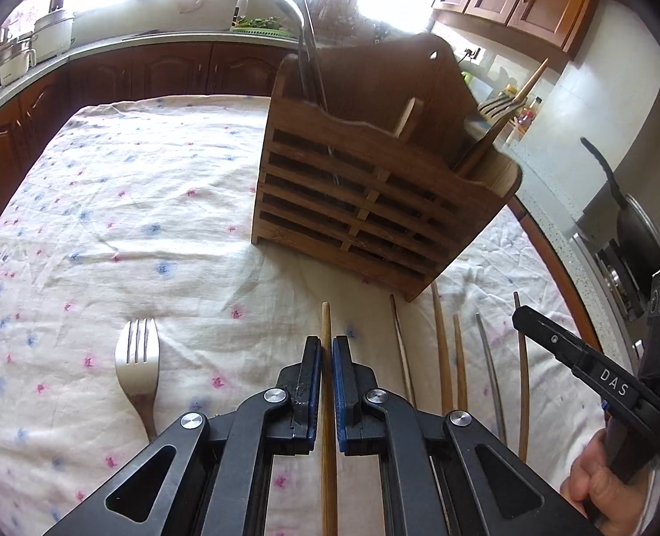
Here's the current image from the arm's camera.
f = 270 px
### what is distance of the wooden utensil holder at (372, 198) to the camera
About 0.156 metres.

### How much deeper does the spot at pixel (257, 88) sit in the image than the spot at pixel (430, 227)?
It's 0.772 metres farther away.

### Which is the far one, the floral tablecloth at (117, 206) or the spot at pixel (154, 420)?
Farther: the floral tablecloth at (117, 206)

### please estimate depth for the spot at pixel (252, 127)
About 0.315 metres from the camera.

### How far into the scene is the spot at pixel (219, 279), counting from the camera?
The camera is 0.175 metres from the spot at pixel (219, 279).

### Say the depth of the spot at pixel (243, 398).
It's about 0.134 metres away.

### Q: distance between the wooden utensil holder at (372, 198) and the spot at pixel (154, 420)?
~0.179 metres

